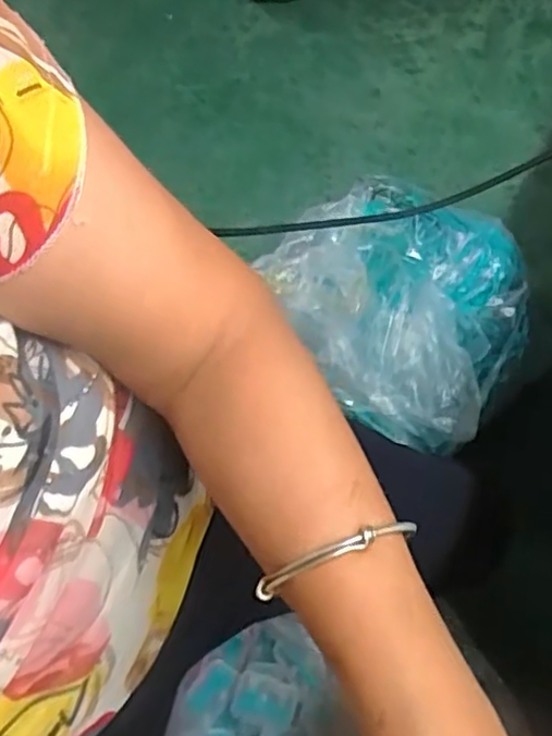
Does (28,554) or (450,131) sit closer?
(28,554)

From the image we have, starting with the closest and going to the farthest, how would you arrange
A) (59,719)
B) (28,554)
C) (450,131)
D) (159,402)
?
(28,554) < (159,402) < (59,719) < (450,131)

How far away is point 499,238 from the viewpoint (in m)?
0.96

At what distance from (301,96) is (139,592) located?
116.7 cm

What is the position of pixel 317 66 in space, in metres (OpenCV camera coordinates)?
(0.088, -0.653, 1.354)

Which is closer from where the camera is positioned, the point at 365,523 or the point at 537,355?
the point at 365,523

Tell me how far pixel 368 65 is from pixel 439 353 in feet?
2.63

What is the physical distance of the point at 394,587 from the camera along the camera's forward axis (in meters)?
0.27

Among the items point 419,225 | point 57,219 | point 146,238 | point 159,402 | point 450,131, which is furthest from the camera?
point 450,131

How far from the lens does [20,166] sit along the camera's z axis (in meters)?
0.21

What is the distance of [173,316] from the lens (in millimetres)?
269

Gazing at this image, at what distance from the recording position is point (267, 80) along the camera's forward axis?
1.36 m

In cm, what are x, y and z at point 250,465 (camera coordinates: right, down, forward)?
(-0.9, 3.7, 28.0)

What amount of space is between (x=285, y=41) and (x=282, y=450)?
1.34 m

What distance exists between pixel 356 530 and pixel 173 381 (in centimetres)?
9.9

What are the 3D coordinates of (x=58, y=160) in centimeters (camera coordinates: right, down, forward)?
(-7.1, -6.9, 21.7)

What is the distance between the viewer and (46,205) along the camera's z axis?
0.712 ft

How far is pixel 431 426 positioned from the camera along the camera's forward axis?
0.82 metres

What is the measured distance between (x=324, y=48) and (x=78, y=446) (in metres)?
1.31

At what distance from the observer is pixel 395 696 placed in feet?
0.84

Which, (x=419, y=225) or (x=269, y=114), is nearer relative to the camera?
(x=419, y=225)

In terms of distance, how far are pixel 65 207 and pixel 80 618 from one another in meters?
0.21

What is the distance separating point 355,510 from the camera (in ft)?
0.91
